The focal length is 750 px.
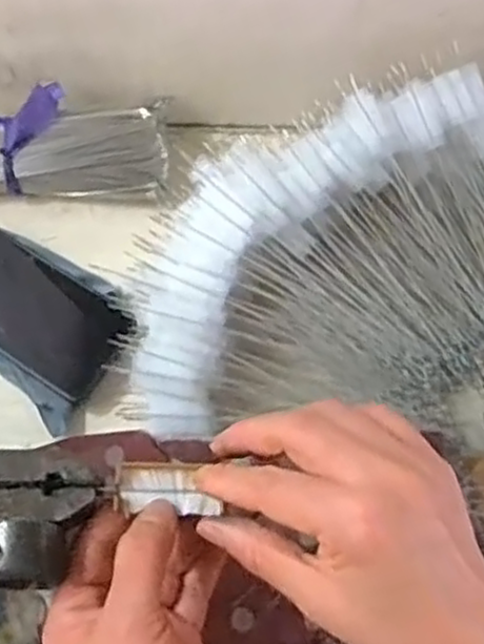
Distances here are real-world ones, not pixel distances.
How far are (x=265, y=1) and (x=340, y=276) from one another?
0.702 feet

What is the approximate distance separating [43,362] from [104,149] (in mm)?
177

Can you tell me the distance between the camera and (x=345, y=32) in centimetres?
57.7

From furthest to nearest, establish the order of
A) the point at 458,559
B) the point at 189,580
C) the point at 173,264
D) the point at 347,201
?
the point at 347,201, the point at 173,264, the point at 189,580, the point at 458,559

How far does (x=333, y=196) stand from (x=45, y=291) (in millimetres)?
227

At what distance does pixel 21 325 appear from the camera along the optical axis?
0.536 metres

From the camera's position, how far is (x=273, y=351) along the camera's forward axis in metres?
0.537

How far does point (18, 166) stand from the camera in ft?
1.892

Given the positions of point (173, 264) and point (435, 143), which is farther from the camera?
point (435, 143)

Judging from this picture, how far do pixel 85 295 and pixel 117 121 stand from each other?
145mm

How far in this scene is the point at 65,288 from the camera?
549mm

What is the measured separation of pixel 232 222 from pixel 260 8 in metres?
0.171

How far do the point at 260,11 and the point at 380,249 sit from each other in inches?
7.97

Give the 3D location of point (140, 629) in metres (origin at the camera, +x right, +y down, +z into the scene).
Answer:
(-0.041, 0.122, 0.308)

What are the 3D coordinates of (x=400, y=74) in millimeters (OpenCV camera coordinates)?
(125, -198, 601)

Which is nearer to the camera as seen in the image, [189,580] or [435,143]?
[189,580]

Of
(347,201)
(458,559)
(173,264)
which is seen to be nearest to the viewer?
(458,559)

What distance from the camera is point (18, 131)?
1.858ft

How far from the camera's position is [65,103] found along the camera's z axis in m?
0.607

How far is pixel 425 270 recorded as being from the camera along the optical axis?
0.583 meters

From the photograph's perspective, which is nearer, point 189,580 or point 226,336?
point 189,580

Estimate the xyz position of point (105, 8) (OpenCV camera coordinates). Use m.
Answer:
(-0.104, -0.242, 0.551)

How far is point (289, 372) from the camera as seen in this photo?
1.770ft
